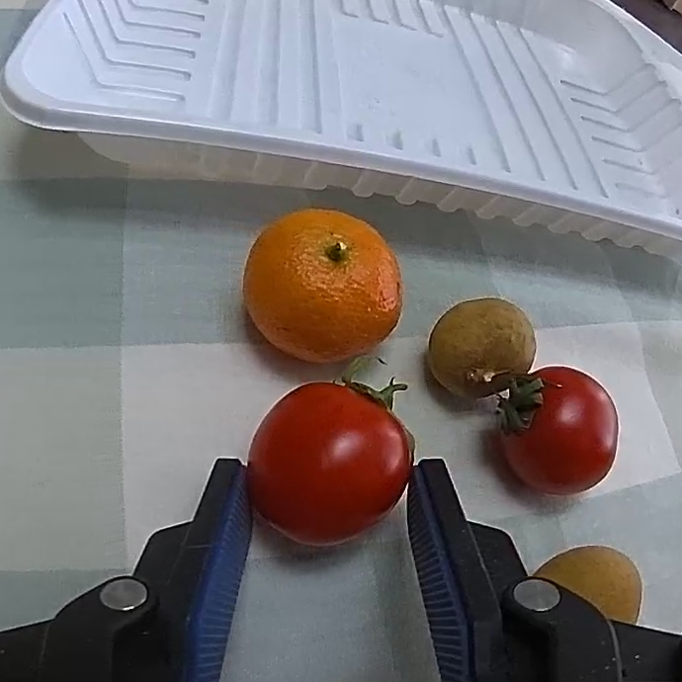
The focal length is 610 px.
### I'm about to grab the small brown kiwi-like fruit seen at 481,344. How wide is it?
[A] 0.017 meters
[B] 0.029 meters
[B] 0.029 meters

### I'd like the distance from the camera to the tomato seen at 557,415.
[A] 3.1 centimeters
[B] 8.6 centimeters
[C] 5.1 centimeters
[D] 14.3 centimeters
[D] 14.3 centimeters

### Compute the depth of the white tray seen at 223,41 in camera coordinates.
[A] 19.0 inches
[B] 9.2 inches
[B] 9.2 inches

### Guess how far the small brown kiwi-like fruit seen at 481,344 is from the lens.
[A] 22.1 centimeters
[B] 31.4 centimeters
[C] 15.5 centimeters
[C] 15.5 centimeters

